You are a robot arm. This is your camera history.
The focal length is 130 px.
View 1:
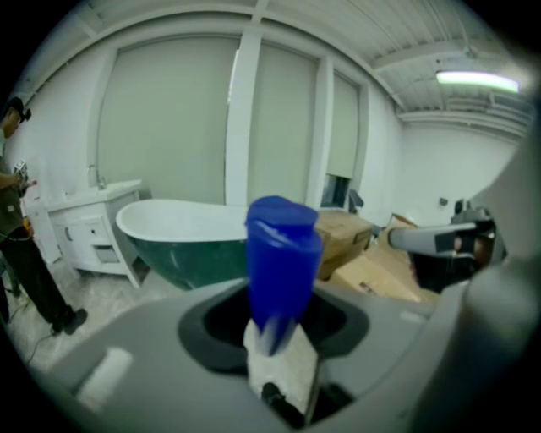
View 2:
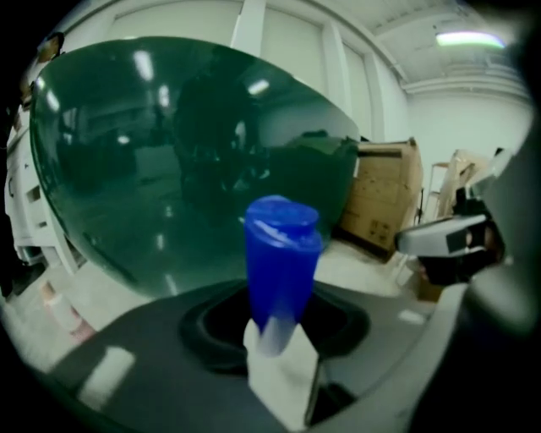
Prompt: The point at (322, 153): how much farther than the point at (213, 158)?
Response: It's 0.3 feet deeper.

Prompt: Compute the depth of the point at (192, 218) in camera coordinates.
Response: Its depth is about 0.7 feet.

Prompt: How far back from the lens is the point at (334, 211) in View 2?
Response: 1.4 feet.

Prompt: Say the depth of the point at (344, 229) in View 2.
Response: Looks like 2.1 feet.

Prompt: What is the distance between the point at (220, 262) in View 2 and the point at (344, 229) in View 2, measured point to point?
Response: Close to 2.0 feet.

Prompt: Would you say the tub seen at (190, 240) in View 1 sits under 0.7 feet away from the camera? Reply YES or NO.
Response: NO

